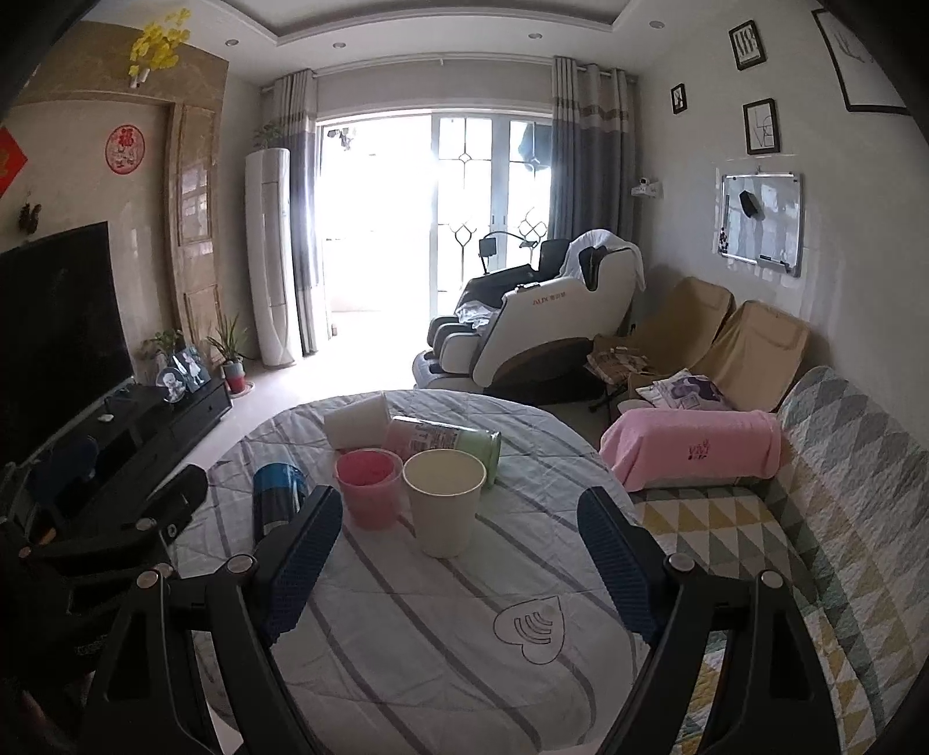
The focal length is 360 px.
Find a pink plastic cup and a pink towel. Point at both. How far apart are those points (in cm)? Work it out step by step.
Pink plastic cup: pixel (366, 467), depth: about 36.5 cm
Pink towel: pixel (646, 446), depth: about 80.1 cm
Gap in the image plane: about 56.9 cm
Depth gap = 80.1 - 36.5 = 43.6 cm
Total distance = sqrt(gap in the image plane^2 + depth gap^2) = sqrt(56.9^2 + 43.6^2) = 71.7 cm
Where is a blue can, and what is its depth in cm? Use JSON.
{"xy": [278, 486], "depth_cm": 31.4}
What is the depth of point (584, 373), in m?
2.050
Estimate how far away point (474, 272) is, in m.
2.816
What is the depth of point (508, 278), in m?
2.175
